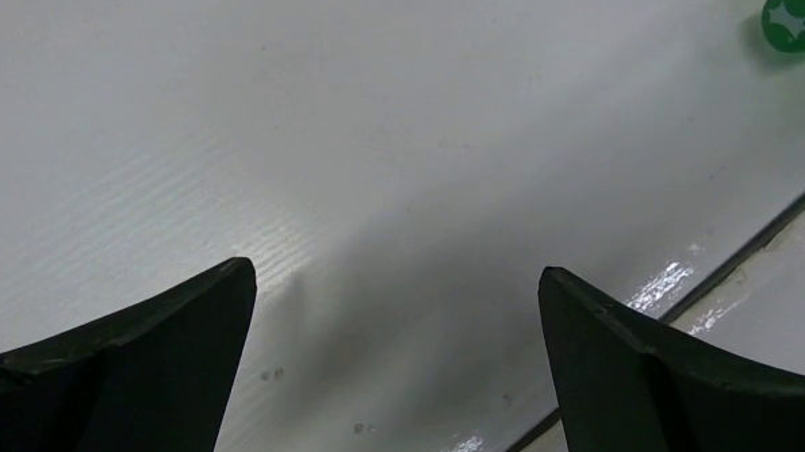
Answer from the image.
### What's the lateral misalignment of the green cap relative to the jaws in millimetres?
right 168 millimeters

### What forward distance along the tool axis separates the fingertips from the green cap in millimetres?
approx. 124 millimeters

